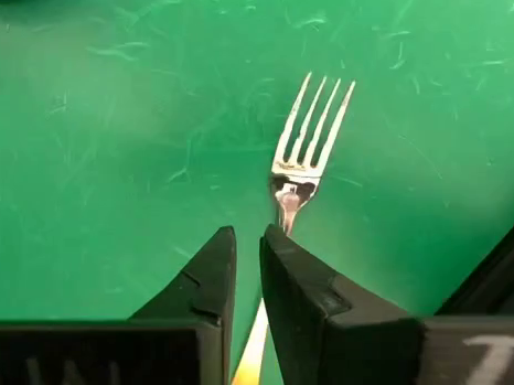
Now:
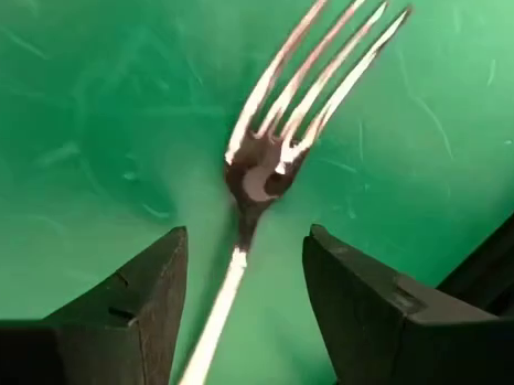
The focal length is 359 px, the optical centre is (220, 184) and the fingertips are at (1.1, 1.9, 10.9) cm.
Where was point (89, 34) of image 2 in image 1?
[196, 109]
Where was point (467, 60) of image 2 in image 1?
[431, 107]
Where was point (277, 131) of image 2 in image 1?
[299, 160]
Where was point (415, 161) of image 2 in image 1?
[410, 178]
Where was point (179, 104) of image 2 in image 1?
[242, 144]
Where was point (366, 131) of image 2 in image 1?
[365, 158]
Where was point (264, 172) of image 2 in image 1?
[295, 185]
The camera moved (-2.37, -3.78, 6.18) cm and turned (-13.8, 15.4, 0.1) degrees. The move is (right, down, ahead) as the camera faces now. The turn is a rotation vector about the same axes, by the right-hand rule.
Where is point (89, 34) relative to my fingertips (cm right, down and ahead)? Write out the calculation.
Same point in image 1: (196, 109)
Lens distortion: small
Corrected for the turn = (196, 109) rotated by (13.8, -15.4, -0.1) degrees = (87, 4)
Disparity in y = 4 - 34 = -30 px
Pixels from centre = 4 - 184 = -180 px
Depth = (focal length · move down - pixels from centre · move ahead) / disparity = (359 · (-3.78) - (-180) · 6.18) / (-30) = (-1357.02 - (-1112.4)) / (-30) = -244.62 / (-30) = 8.2 cm
Right of the camera = (x - centre x) · depth / focal length = (89 - 220) · 8.2 / 359 = -3.0 cm
Down from the camera = (y - centre y) · depth / focal length = (34 - 184) · 8.2 / 359 = -3.4 cm
Offset = (right, down, depth) - fingertips = (-3.0, -3.4, 8.2) - (1.1, 1.9, 10.9) = (-4.1, -5.3, -2.7) cm
If I closed now, would that point be between the fingertips? no
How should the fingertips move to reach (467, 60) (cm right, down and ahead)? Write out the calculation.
Same point in image 1: (431, 107)
Lens distortion: small
Corrected for the turn = (431, 107) rotated by (13.8, -15.4, -0.1) degrees = (327, 24)
Disparity in x = 327 - 467 = -140 px
Pixels from centre = 327 - 220 = 107 px
Depth = (focal length · move right - pixels from centre · move ahead) / disparity = (359 · (-2.37) - 107 · 6.18) / (-140) = (-850.83 - 661.26) / (-140) = -1512.09 / (-140) = 10.8 cm
Right of the camera = (x - centre x) · depth / focal length = (467 - 220) · 10.8 / 359 = 7.4 cm
Down from the camera = (y - centre y) · depth / focal length = (60 - 184) · 10.8 / 359 = -3.7 cm
Offset = (right, down, depth) - fingertips = (7.4, -3.7, 10.8) - (1.1, 1.9, 10.9) = (6.3, -5.6, -0.1) cm
If I closed now, would that point be between the fingertips? no
